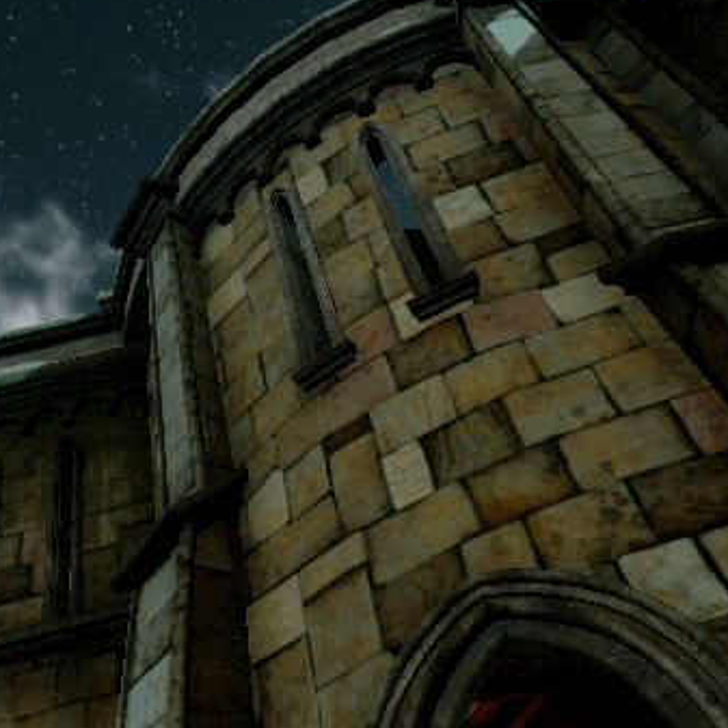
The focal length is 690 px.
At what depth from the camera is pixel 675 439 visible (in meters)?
3.78

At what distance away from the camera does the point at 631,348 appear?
4.35 metres

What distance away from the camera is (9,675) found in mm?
6090

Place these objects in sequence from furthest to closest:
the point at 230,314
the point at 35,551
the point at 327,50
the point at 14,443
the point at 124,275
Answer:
the point at 124,275 → the point at 14,443 → the point at 327,50 → the point at 35,551 → the point at 230,314

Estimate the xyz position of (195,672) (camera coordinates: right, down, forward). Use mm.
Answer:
(-1033, 1889, 3950)

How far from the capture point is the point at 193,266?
7.45 m

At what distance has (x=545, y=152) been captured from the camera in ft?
19.0

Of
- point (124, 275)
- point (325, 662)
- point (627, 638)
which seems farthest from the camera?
point (124, 275)

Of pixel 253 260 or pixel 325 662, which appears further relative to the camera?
pixel 253 260

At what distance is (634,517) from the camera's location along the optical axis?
3.50 m

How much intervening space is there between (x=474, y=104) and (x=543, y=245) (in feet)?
6.76

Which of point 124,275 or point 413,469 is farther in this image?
point 124,275

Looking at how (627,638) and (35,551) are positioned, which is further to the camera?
(35,551)

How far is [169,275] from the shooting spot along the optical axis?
7281mm

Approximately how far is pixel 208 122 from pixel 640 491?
6.33 metres

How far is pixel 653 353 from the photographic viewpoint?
428 centimetres

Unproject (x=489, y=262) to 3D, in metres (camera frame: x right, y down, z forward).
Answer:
(0.91, -0.70, 5.26)

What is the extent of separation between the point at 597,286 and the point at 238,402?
117 inches

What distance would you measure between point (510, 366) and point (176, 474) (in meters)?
2.89

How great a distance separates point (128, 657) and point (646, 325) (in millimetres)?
4082

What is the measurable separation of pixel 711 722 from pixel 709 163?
453cm

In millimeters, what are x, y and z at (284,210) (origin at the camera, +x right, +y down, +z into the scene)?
(-783, -1429, 7090)

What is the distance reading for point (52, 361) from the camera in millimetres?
9091
